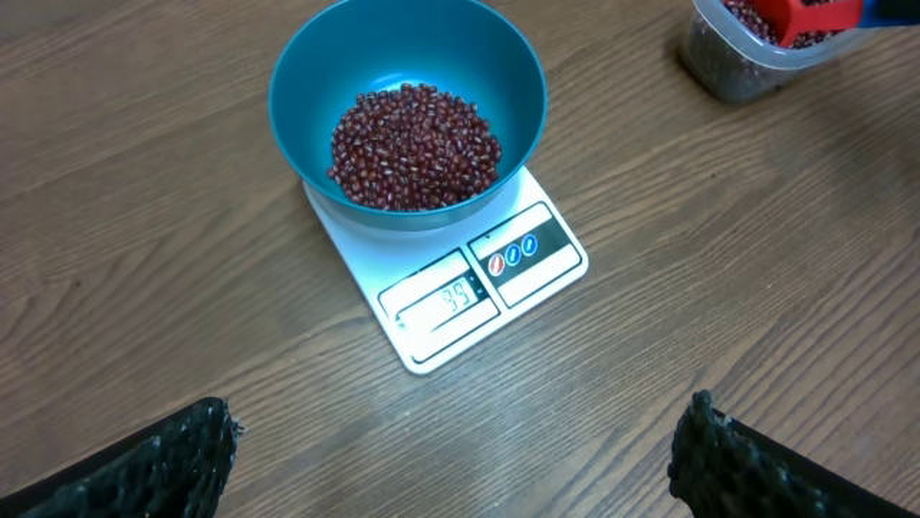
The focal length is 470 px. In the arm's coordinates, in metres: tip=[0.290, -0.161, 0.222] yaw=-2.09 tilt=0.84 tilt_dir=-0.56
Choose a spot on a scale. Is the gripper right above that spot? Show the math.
Scale: at (489, 281)
Going straight down, the gripper lands at: (444, 442)
Error right in the image ≈ 0.029 m
Error up in the image ≈ 0.106 m
Image right, in the arm's axes = (cos(yaw), sin(yaw)) = (cos(-2.09), sin(-2.09)) = (-0.496, -0.868)
Image up, in the arm's axes = (-sin(yaw), cos(yaw)) = (0.868, -0.496)
Move = error right * image right + error up * image up = 0.029 * (-0.496, -0.868) + 0.106 * (0.868, -0.496) = (0.078, -0.078) m
Target = tip + move = (0.290, -0.161) + (0.078, -0.078) = (0.368, -0.239) m
Length of the move = sqrt(0.078^2 + (-0.078)^2) = 0.110 m
Lined up (within 0.02 m)? 0.110 >= 0.02, so no
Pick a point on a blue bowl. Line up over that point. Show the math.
Blue bowl: at (525, 87)
Going straight down, the gripper lands at: (444, 442)
Error right in the image ≈ 0.047 m
Error up in the image ≈ 0.218 m
Image right, in the arm's axes = (cos(yaw), sin(yaw)) = (cos(-2.09), sin(-2.09)) = (-0.496, -0.868)
Image up, in the arm's axes = (-sin(yaw), cos(yaw)) = (0.868, -0.496)
Move = error right * image right + error up * image up = 0.047 * (-0.496, -0.868) + 0.218 * (0.868, -0.496) = (0.166, -0.149) m
Target = tip + move = (0.290, -0.161) + (0.166, -0.149) = (0.456, -0.310) m
Length of the move = sqrt(0.166^2 + (-0.149)^2) = 0.223 m
Already lined up (within 0.02 m)? 0.223 >= 0.02, so no
